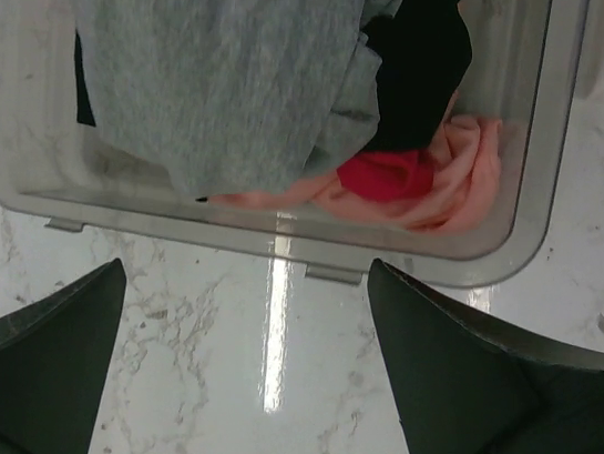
The grey t-shirt located at (219, 67) stays put; if you carried the pink t-shirt located at (452, 183) there, would you move it right or left across the image? Answer: left
Which side of the image would the grey t-shirt located at (219, 67) move toward on its way to the black t-shirt located at (425, 46), the left or the right? Answer: right
Someone wants to drag the grey t-shirt located at (219, 67) to the red t-shirt located at (387, 173). Do they drag it right or left in the picture? Answer: right
